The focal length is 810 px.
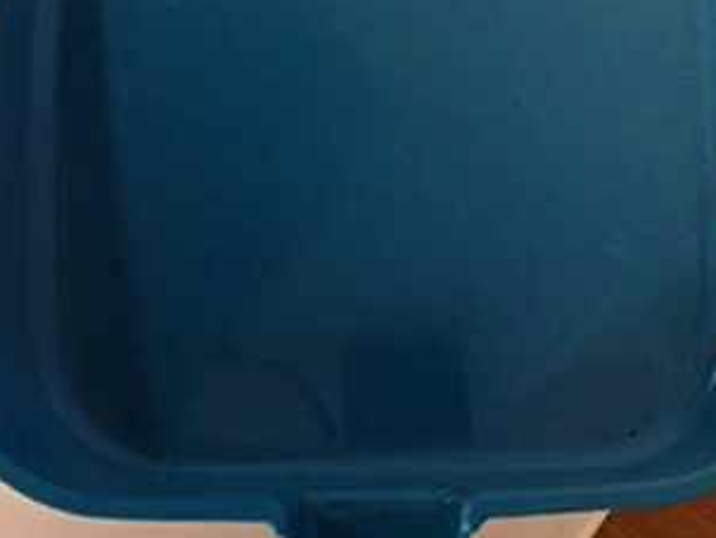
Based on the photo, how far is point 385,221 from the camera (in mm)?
112

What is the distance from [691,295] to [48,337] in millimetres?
92

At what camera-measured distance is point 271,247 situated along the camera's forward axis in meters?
0.112

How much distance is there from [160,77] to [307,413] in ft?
0.180

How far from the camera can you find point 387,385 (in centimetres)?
10.7

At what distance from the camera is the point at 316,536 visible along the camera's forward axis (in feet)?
0.264

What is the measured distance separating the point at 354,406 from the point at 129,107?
55 millimetres

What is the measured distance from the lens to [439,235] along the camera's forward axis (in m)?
0.111

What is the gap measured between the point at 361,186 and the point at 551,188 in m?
0.027

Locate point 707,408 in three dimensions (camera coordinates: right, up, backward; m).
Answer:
(0.048, -0.019, -0.102)

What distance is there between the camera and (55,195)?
114mm

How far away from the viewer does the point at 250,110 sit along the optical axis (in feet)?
0.381

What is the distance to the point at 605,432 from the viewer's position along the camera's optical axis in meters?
0.104

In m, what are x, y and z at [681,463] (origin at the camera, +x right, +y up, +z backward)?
(0.037, -0.022, -0.084)

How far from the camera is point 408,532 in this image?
8.0cm

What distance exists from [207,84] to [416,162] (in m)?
0.033

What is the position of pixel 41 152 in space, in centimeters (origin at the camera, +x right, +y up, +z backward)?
(-4.8, 1.8, -11.4)
